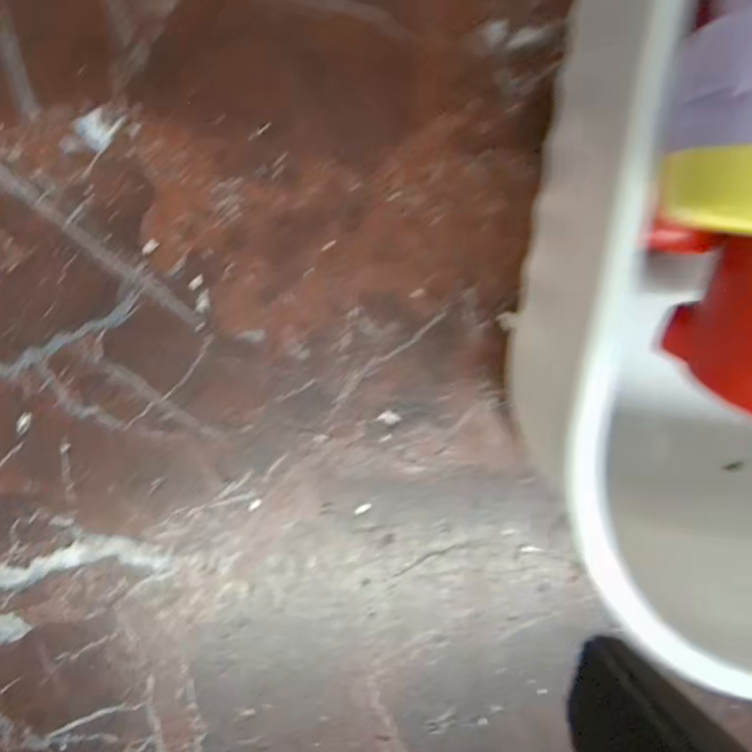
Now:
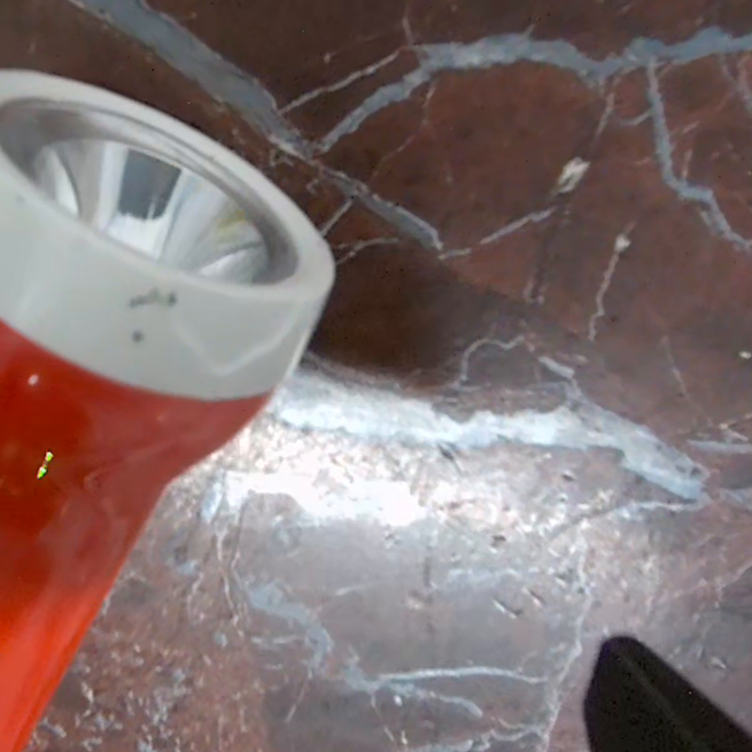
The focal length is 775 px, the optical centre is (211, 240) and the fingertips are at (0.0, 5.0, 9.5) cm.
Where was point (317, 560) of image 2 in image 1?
out of view
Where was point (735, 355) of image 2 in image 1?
[152, 483]
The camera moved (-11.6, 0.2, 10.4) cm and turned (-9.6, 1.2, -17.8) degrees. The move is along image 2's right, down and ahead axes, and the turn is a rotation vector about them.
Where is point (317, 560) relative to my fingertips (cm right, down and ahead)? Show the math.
In image 1: out of view, so can't triangulate
Depth ≈ 13.2 cm
Right of the camera ≈ 1.8 cm
Down from the camera ≈ 5.1 cm
Offset = (right, down, depth) - fingertips = (1.8, 5.1, 13.2) - (0.0, 5.0, 9.5) = (1.8, 0.1, 3.7) cm
Between the fingers? no
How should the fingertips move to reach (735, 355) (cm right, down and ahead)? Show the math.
In image 1: (152, 483)
Lens distortion: small
Corrected for the turn = (152, 483) rotated by (9.6, -1.2, 17.8) degrees = (89, 318)
Disparity in x = 89 - 735 = -646 px
Pixels from centre = 89 - 211 = -122 px
Depth = (focal length * move right - pixels from centre * move ahead) / disparity = (775 * (-11.6) - (-122) * 10.4) / (-646) = (-8990 - (-1268.8)) / (-646) = -7721.2 / (-646) = 12.0 cm
Right of the camera = (x - centre x) * depth / focal length = (735 - 211) * 12.0 / 775 = 8.1 cm
Down from the camera = (y - centre y) * depth / focal length = (355 - 240) * 12.0 / 775 = 1.8 cm
Offset = (right, down, depth) - fingertips = (8.1, 1.8, 12.0) - (0.0, 5.0, 9.5) = (8.1, -3.2, 2.5) cm
Between the fingers? no
